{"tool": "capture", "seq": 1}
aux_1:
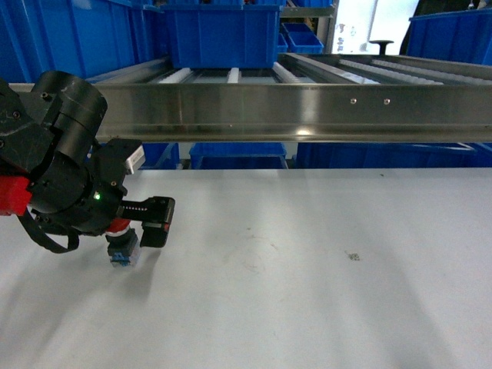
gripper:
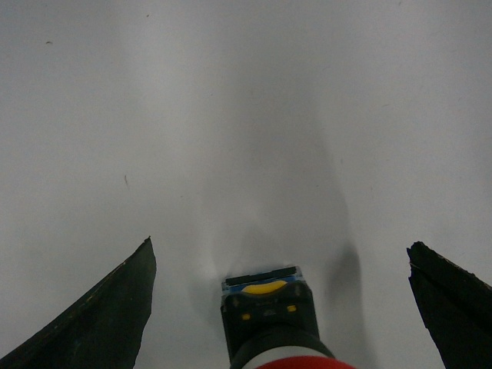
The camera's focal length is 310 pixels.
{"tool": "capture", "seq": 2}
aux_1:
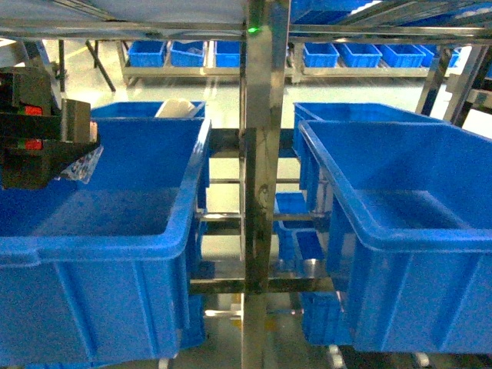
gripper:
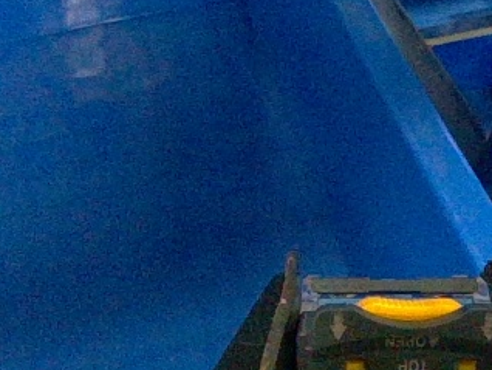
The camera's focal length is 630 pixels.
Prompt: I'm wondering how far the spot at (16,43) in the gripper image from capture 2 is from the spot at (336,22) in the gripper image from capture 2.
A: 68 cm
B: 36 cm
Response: B

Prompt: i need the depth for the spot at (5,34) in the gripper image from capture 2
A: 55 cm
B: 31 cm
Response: A

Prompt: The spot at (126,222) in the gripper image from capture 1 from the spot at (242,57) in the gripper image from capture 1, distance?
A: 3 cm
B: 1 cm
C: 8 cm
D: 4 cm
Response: C

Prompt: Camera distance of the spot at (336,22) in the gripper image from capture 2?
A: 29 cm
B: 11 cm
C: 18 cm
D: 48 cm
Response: A

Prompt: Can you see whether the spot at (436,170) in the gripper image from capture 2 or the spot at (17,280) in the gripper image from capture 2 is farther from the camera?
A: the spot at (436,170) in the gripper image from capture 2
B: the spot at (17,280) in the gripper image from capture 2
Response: B

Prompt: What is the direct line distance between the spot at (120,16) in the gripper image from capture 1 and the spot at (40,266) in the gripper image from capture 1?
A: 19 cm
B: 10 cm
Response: B

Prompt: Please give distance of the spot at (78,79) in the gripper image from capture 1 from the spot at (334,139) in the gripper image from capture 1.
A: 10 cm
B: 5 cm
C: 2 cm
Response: A

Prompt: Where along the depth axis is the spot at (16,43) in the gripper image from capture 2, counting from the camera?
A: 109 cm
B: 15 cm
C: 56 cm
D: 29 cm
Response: C

